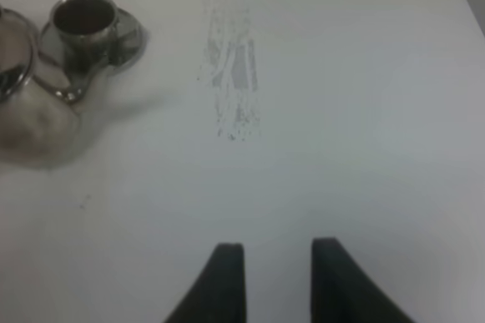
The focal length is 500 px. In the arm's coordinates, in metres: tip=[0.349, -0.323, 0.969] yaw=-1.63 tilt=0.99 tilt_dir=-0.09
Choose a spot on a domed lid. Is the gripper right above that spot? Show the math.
Domed lid: pixel (4, 63)
Where the gripper would land: below the image
Offset right in the image ≈ -0.159 m
Offset up in the image ≈ 0.187 m
Image right, in the arm's axes = (cos(yaw), sin(yaw)) = (cos(-1.63), sin(-1.63)) = (-0.059, -0.998)
Image up, in the arm's axes = (-sin(yaw), cos(yaw)) = (0.998, -0.059)
Move = offset right × image right + offset up × image up = -0.159 × (-0.059, -0.998) + 0.187 × (0.998, -0.059) = (0.196, 0.148) m
New position = tip + move = (0.349, -0.323) + (0.196, 0.148) = (0.545, -0.175) m
Length of the move = √(0.196² + 0.148²) = 0.246 m
Lined up (within 0.02 m)? 0.246 ≥ 0.02, so no
